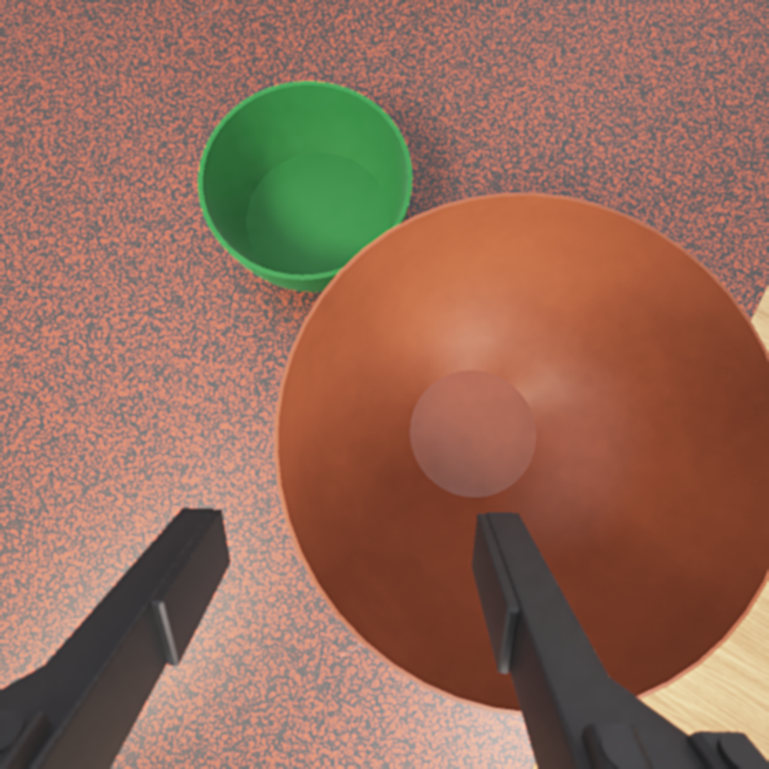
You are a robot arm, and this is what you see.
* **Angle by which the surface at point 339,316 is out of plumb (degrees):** 12
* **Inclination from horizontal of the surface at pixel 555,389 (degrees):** 39
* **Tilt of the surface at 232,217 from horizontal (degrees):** 71
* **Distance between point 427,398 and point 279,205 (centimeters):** 18.7
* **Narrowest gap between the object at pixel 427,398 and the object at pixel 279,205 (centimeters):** 2.9
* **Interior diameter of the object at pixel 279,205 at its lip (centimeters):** 13.1
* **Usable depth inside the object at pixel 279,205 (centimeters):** 4.8
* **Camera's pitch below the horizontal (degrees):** 83
